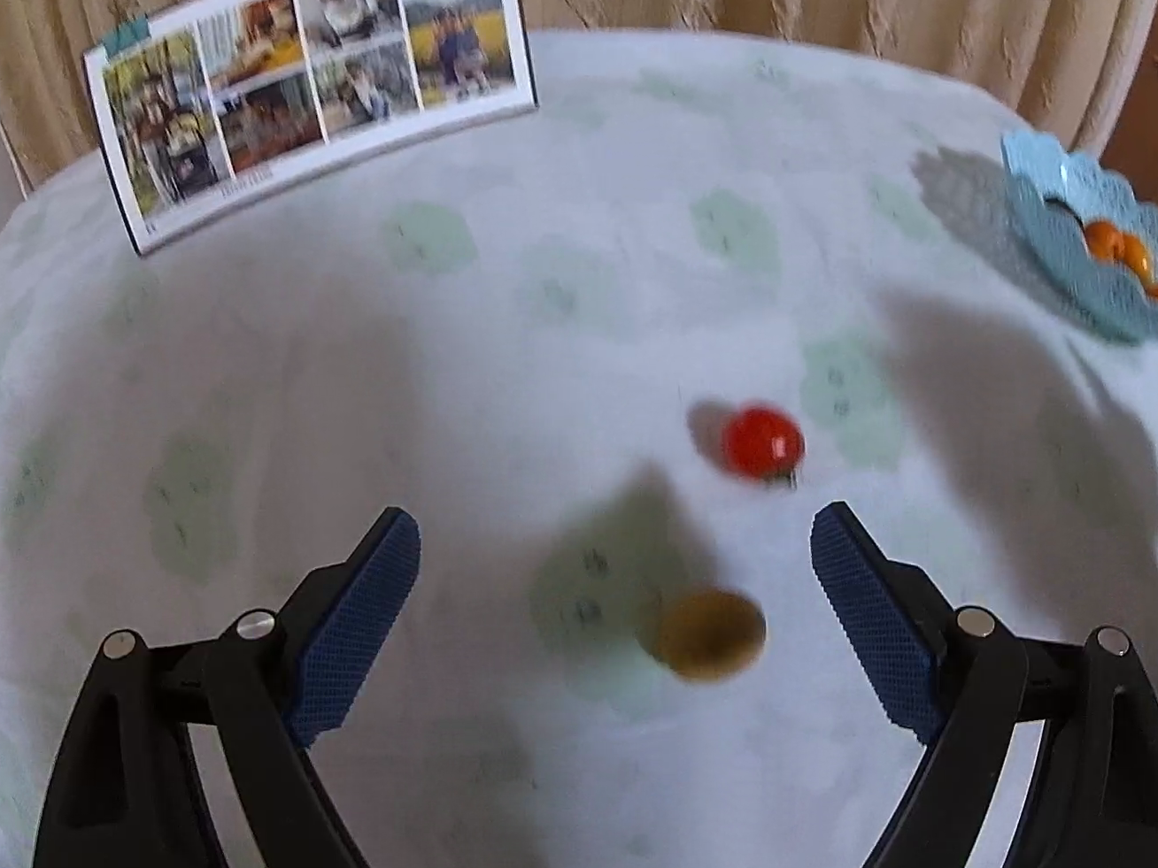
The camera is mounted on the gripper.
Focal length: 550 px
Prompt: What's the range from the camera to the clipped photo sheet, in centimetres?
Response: approx. 25.6 cm

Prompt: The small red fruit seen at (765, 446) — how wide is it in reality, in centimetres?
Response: approx. 2.7 cm

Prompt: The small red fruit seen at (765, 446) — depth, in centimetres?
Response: approx. 16.3 cm

